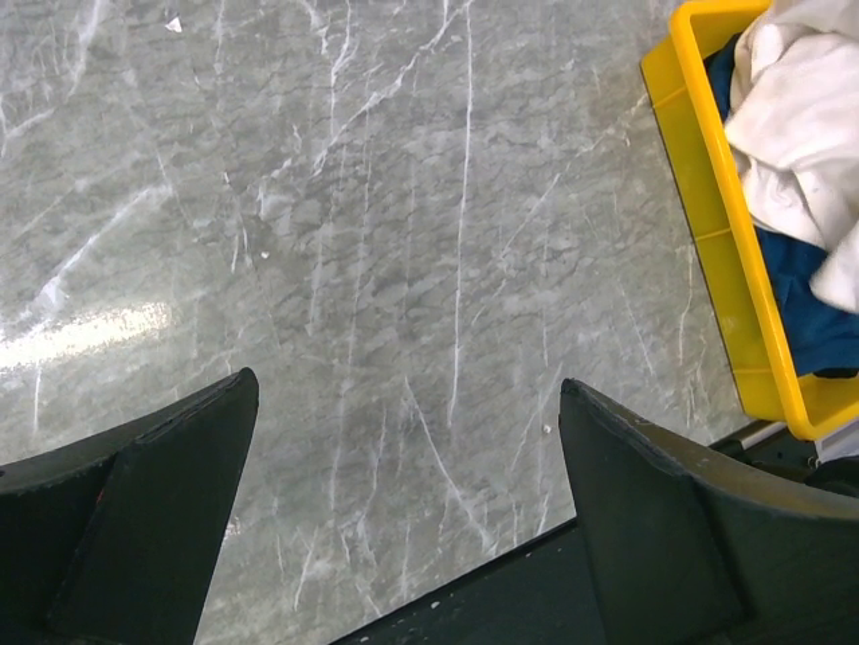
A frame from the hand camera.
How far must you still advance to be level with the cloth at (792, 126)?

30.7 cm

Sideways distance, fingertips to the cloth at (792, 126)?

29.2 cm to the right

